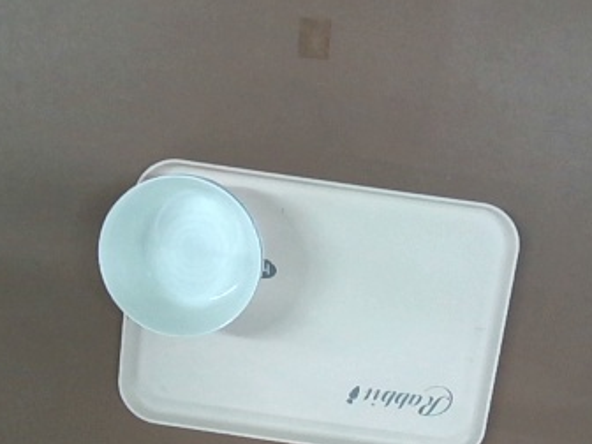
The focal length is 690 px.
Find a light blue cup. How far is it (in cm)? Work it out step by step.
Pixel: (178, 240)
Opposite edges: (99, 255), (261, 255)
Size in the image = 261 - 99 = 162 px
Physical size ~ 11.8 cm
Depth = focal length * physical size / size in the image = 690 * 11.8 / 162 = 50.3 cm
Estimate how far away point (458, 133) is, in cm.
53.7
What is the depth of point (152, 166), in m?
0.544
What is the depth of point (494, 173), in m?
0.541
